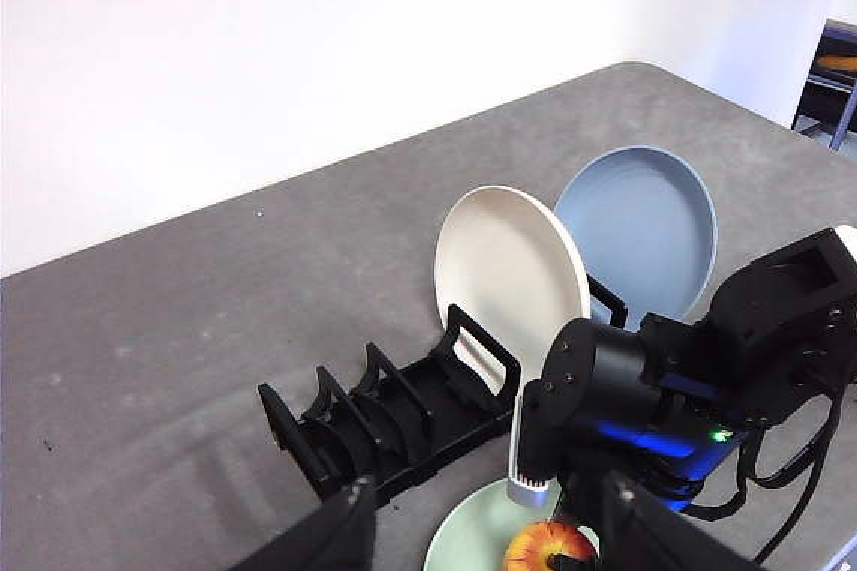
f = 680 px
With respect to the gripper tips, the lateral displacement of the apple is 0.025 m to the right.
Looking down the gripper's axis, the fingertips are behind the apple by 0.295 m.
